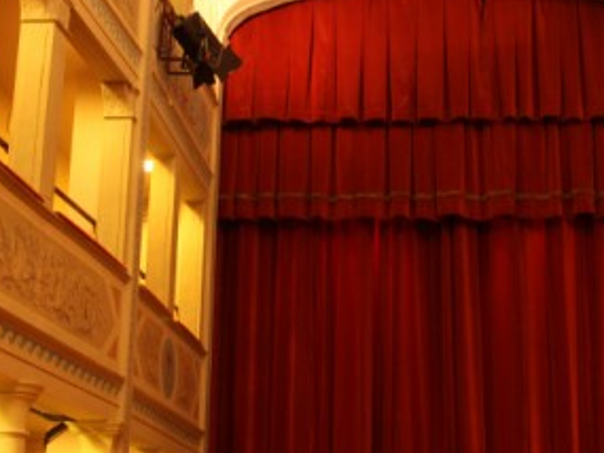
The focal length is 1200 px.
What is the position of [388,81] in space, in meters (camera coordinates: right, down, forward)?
(1.23, -2.04, 16.90)

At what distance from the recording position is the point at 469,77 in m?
16.7

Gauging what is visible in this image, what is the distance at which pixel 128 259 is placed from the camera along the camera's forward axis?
11.6m

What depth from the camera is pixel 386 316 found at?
1609 centimetres

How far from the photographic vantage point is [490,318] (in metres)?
16.0

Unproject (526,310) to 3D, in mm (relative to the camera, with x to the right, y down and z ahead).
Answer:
(2992, 1119, 15794)

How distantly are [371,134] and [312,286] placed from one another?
2284 mm

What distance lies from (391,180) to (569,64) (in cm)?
299

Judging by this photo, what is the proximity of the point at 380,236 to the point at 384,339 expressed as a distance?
4.74ft

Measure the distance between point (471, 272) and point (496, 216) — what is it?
0.85 metres

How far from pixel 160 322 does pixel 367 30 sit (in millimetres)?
6072

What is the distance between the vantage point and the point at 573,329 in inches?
612

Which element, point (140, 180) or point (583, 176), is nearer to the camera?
point (140, 180)

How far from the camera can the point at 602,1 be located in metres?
16.8

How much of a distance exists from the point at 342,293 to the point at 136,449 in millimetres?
4058

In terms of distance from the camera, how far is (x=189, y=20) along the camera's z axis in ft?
43.3

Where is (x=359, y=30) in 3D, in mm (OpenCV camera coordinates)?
(820, -2778, 17091)

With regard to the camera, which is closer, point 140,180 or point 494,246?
point 140,180

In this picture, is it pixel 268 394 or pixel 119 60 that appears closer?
pixel 119 60

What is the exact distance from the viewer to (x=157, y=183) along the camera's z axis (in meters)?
14.4

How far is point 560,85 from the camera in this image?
16477mm
